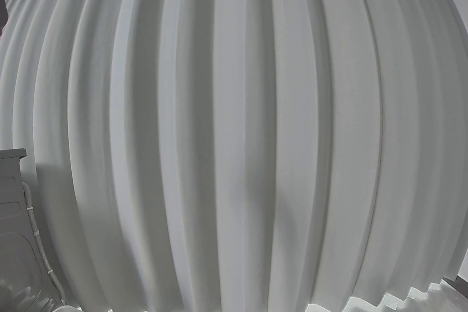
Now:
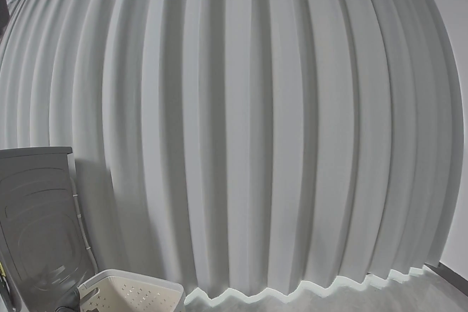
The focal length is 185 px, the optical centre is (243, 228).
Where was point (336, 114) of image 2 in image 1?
[357, 100]
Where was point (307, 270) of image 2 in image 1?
[315, 292]
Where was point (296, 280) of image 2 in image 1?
[303, 306]
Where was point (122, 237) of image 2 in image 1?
[89, 258]
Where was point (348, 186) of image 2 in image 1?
[372, 193]
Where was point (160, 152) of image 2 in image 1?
[126, 149]
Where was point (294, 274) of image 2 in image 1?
[301, 300]
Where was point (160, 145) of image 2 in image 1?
[126, 140]
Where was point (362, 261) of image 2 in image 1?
[380, 281]
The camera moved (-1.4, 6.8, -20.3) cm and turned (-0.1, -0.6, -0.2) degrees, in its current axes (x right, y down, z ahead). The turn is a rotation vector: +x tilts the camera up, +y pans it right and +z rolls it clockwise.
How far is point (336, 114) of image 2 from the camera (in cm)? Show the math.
Match in image 1: (357, 100)
Lens distortion: too large to triangulate
Estimated depth ≈ 70.0 cm
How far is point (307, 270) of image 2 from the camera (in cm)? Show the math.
Match in image 1: (315, 292)
Lens distortion: too large to triangulate
Estimated depth ≈ 101.4 cm
